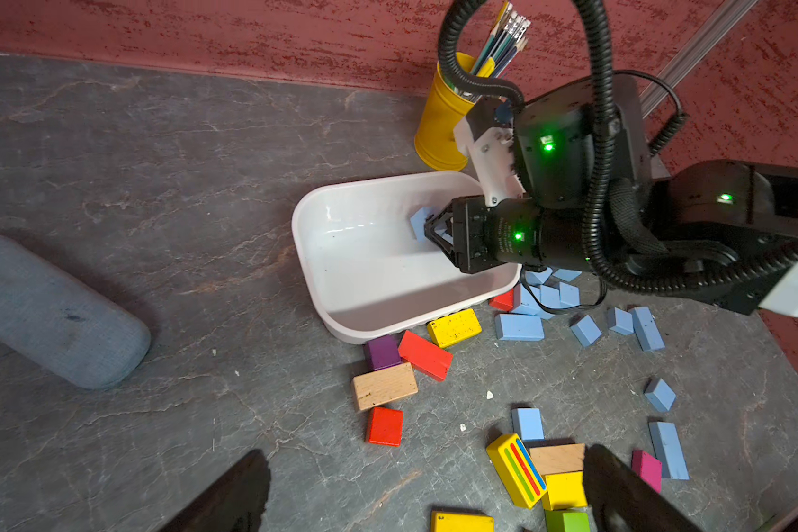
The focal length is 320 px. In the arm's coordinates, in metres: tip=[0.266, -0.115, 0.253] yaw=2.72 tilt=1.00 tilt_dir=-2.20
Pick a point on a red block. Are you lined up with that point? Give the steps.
Red block: pixel (384, 423)
Going straight down, the gripper lands at: (349, 465)
Offset right in the image ≈ 0.025 m
Offset up in the image ≈ 0.032 m
Image right, in the arm's axes = (cos(yaw), sin(yaw)) = (cos(2.72), sin(2.72)) = (-0.912, 0.409)
Image up, in the arm's axes = (-sin(yaw), cos(yaw)) = (-0.409, -0.912)
Move = offset right · image right + offset up · image up = 0.025 · (-0.912, 0.409) + 0.032 · (-0.409, -0.912) = (-0.036, -0.019) m
Goal = tip + move = (0.266, -0.115) + (-0.036, -0.019) = (0.230, -0.134) m
Distance to move = √((-0.036)² + (-0.019)²) = 0.041 m
Lined up (within 0.02 m)? 0.041 ≥ 0.02, so no
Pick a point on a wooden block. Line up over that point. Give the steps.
Wooden block: pixel (390, 383)
Going straight down, the gripper lands at: (349, 465)
Offset right in the image ≈ 0.030 m
Offset up in the image ≈ 0.066 m
Image right, in the arm's axes = (cos(yaw), sin(yaw)) = (cos(2.72), sin(2.72)) = (-0.912, 0.409)
Image up, in the arm's axes = (-sin(yaw), cos(yaw)) = (-0.409, -0.912)
Move = offset right · image right + offset up · image up = 0.030 · (-0.912, 0.409) + 0.066 · (-0.409, -0.912) = (-0.054, -0.048) m
Goal = tip + move = (0.266, -0.115) + (-0.054, -0.048) = (0.212, -0.163) m
Distance to move = √((-0.054)² + (-0.048)²) = 0.072 m
Lined up already (within 0.02 m)? 0.072 ≥ 0.02, so no
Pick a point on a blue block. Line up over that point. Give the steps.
Blue block: pixel (668, 451)
Going straight down, the gripper lands at: (349, 465)
Offset right in the image ≈ 0.384 m
Offset up in the image ≈ 0.013 m
Image right, in the arm's axes = (cos(yaw), sin(yaw)) = (cos(2.72), sin(2.72)) = (-0.912, 0.409)
Image up, in the arm's axes = (-sin(yaw), cos(yaw)) = (-0.409, -0.912)
Move = offset right · image right + offset up · image up = 0.384 · (-0.912, 0.409) + 0.013 · (-0.409, -0.912) = (-0.356, 0.145) m
Goal = tip + move = (0.266, -0.115) + (-0.356, 0.145) = (-0.090, 0.030) m
Distance to move = √((-0.356)² + 0.145²) = 0.384 m
Lined up already (within 0.02 m)? 0.384 ≥ 0.02, so no
